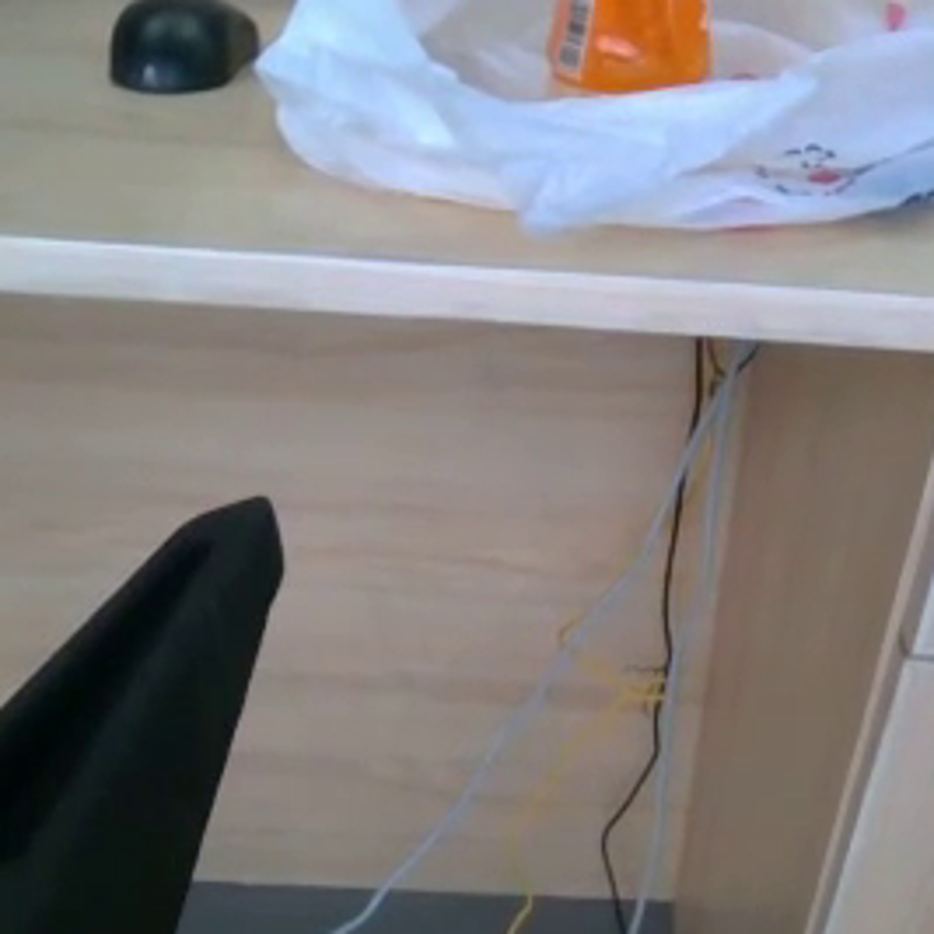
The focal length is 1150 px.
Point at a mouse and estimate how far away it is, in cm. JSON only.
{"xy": [190, 40], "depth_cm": 49.5}
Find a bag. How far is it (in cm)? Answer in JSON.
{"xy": [841, 124], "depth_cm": 38.9}
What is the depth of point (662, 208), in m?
0.383
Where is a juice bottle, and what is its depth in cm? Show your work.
Pixel: (631, 40)
Edges: (557, 12), (708, 12)
Apparent size = 708 - 557 = 151 px
Real size ≈ 6.2 cm
Distance from the camera = focal length × real size / apparent size = 1150 × 6.2 / 151 = 47.2 cm
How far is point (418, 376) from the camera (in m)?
0.892
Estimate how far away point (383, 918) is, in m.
1.232
